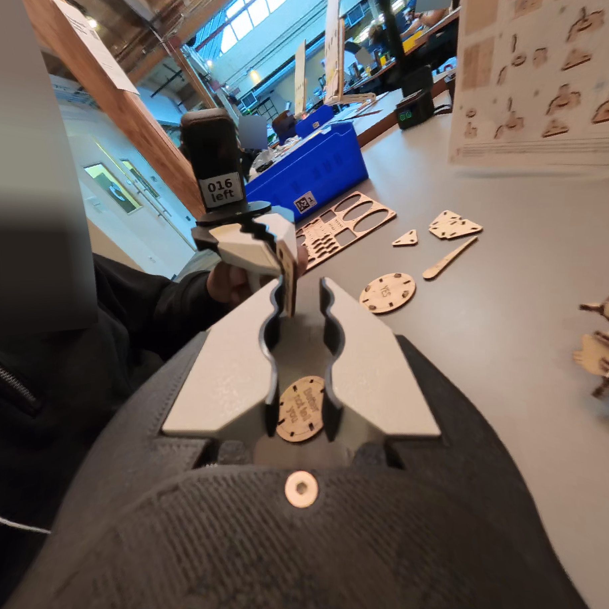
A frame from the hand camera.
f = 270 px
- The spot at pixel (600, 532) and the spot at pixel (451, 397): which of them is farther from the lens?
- The spot at pixel (600, 532)
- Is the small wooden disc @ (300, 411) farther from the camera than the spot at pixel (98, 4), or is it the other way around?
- The spot at pixel (98, 4)
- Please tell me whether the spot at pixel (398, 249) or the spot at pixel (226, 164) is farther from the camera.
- The spot at pixel (398, 249)
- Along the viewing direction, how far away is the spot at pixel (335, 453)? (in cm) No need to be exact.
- 17 centimetres
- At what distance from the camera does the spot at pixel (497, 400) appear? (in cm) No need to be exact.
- 14 centimetres
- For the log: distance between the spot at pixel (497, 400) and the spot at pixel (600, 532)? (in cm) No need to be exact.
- 6 centimetres
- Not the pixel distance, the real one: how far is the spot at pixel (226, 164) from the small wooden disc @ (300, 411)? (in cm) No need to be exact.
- 23 centimetres
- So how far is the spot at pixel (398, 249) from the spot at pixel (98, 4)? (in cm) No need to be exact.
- 594 centimetres
